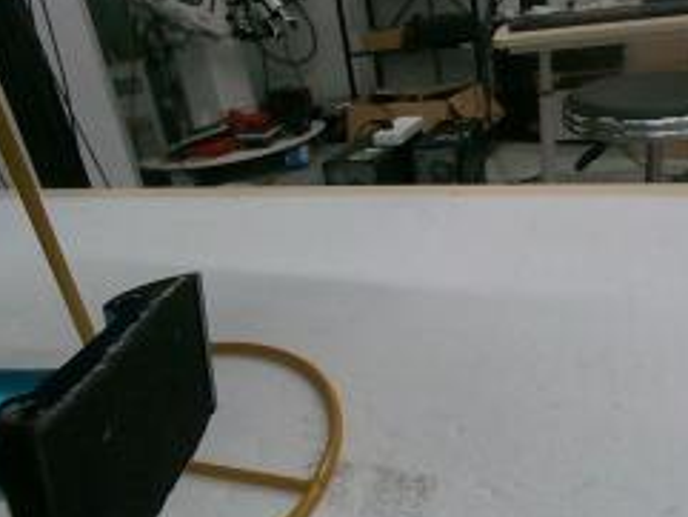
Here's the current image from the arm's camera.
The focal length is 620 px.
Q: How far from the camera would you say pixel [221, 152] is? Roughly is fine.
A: 2.9 m.
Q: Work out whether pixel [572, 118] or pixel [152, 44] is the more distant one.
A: Pixel [152, 44].
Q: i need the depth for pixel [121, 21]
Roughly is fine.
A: 2.9 m.
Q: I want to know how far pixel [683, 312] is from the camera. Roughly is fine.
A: 0.3 m.
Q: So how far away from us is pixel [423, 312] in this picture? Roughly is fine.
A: 0.3 m.
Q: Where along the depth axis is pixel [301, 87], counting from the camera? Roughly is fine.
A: 3.3 m.
